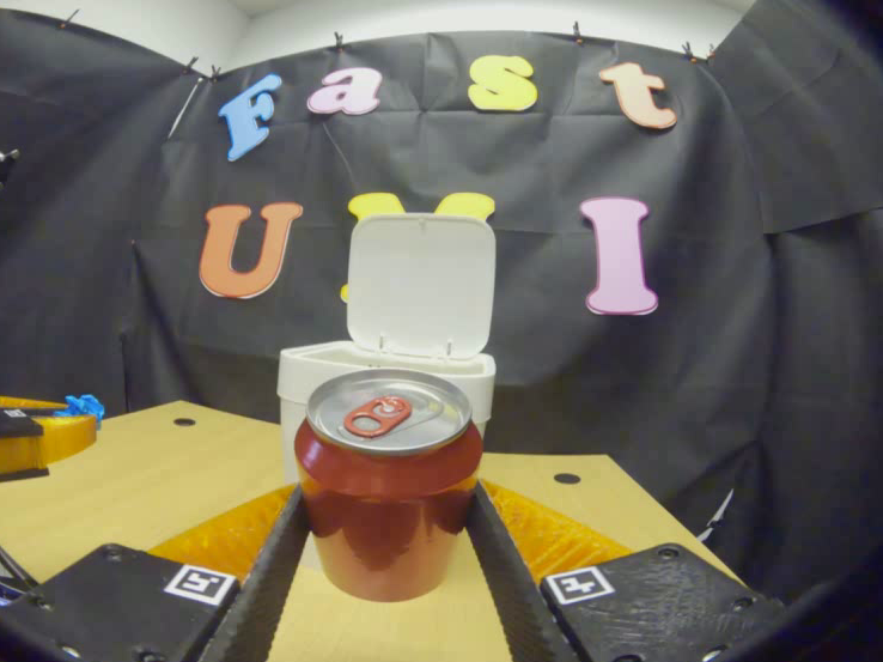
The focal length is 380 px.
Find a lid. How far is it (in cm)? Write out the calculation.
Position in the image: (419, 254)
Edge pixels: (348, 282), (492, 287)
Apparent size = sqrt((492 - 348)^2 + (287 - 282)^2) = 144 px
Physical size: about 19.4 cm
Distance from the camera = focal length * physical size / apparent size = 380 * 19.4 / 144 = 51.2 cm
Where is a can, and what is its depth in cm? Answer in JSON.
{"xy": [387, 439], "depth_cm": 10.6}
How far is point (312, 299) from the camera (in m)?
0.910
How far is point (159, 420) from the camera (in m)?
0.747
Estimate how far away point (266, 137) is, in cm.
99.9
